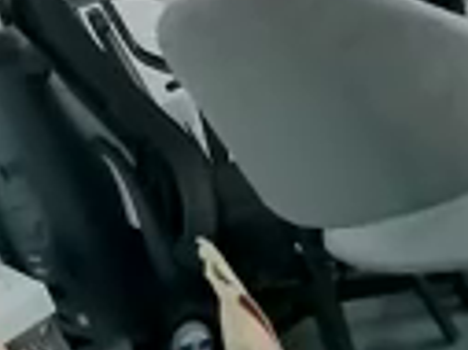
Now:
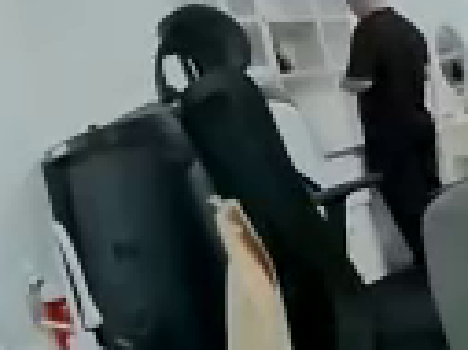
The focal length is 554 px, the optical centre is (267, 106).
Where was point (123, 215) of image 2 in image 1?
[3, 136]
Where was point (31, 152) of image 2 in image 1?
out of view
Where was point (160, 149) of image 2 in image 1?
[18, 64]
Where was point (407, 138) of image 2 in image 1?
hidden
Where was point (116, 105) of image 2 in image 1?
hidden
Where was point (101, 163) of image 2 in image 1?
out of view
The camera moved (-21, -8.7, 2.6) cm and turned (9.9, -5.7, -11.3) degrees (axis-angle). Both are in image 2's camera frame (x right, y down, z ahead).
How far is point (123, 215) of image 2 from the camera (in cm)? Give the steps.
In image 1: (3, 136)
Lens distortion: too large to triangulate
Estimated depth: about 135.7 cm
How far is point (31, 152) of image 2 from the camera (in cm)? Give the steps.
In image 1: out of view, so can't triangulate
Estimated depth: about 162.4 cm
